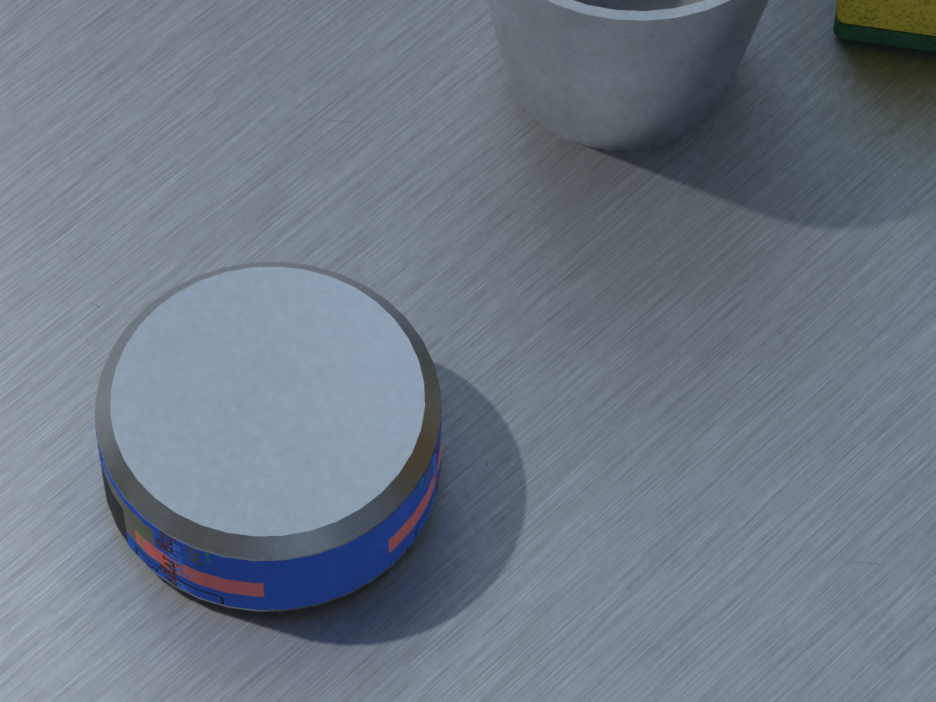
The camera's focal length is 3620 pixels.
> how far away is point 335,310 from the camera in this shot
35.3 inches
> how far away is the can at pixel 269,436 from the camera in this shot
34.6 inches
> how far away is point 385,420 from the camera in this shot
34.7 inches
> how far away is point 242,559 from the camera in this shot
34.1 inches
